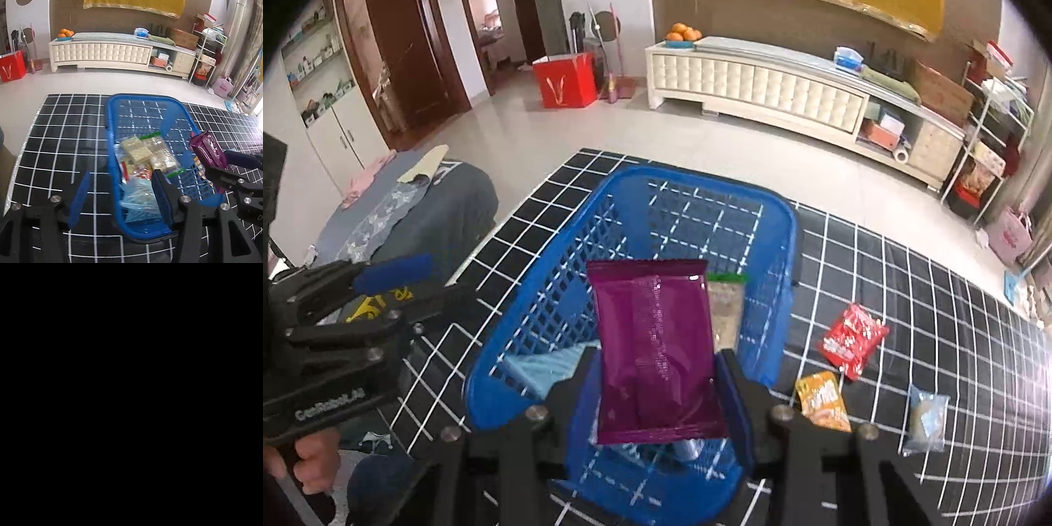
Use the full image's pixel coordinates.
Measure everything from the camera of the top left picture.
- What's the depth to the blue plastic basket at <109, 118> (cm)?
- 23 centimetres
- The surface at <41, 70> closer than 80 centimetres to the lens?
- No
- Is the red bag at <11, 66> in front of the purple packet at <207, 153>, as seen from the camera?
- No
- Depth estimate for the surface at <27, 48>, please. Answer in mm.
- 1150 millimetres
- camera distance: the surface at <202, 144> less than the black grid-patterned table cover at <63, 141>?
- Yes
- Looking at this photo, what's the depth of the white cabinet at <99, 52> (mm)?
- 1285 millimetres
